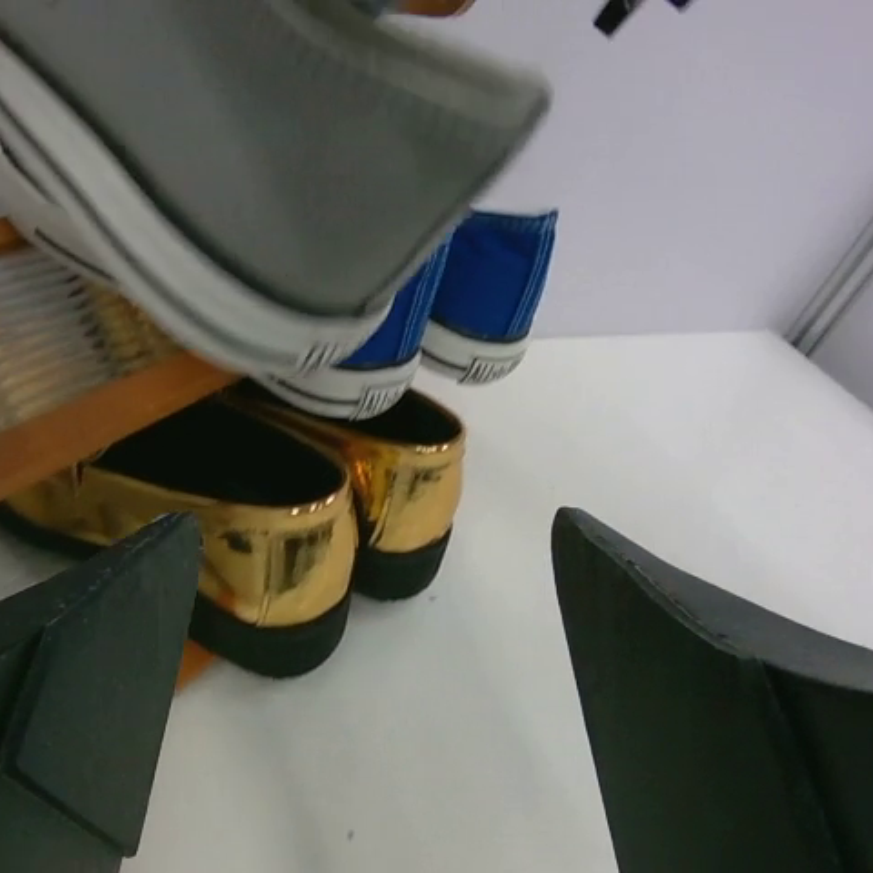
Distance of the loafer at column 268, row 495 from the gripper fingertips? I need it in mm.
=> Roughly 150 mm.
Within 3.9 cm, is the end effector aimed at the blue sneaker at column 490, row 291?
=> No
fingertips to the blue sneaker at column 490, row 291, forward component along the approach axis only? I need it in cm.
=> 15 cm forward.
